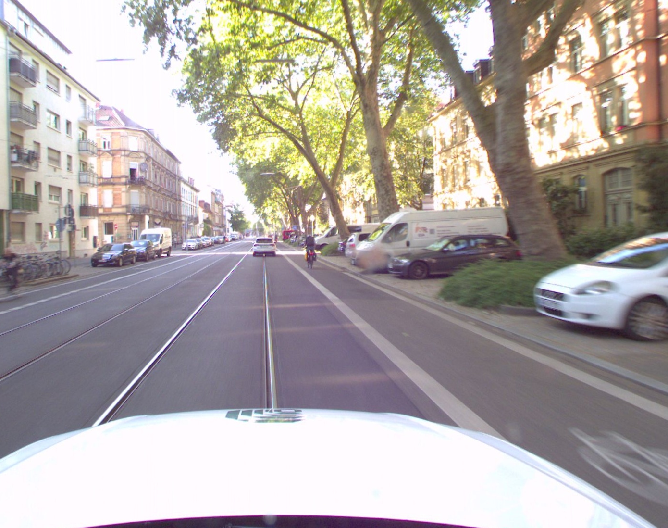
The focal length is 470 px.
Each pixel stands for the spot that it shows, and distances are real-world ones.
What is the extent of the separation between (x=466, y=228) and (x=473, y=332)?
39.1 feet

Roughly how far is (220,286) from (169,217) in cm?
6145

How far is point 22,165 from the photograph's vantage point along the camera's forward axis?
26.4 m

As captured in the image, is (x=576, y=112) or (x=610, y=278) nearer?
(x=610, y=278)

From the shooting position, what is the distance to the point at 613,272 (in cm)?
748

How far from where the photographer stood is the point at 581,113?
25.9 metres

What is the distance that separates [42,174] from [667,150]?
3326 cm

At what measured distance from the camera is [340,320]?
8.46 meters

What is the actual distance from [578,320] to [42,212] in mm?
32030

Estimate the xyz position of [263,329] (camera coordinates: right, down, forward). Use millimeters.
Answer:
(-1206, 1040, 7557)

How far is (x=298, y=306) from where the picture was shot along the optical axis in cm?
1002

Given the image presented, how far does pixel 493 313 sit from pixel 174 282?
10.2m

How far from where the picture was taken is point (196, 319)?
27.7 ft

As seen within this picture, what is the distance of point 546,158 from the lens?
94.4 ft

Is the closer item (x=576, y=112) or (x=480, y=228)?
(x=480, y=228)

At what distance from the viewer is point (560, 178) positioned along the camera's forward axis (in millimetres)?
28016

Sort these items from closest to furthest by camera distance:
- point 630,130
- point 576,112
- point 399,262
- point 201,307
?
point 201,307, point 399,262, point 630,130, point 576,112

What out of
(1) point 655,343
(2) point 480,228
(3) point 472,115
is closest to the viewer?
(1) point 655,343

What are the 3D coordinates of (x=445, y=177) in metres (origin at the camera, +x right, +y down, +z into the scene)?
(9.95, -8.08, 45.51)

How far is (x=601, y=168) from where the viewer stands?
80.6ft

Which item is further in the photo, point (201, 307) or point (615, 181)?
point (615, 181)

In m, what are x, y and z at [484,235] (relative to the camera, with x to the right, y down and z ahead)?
(4.94, -1.00, 16.97)

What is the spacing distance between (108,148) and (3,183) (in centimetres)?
3221
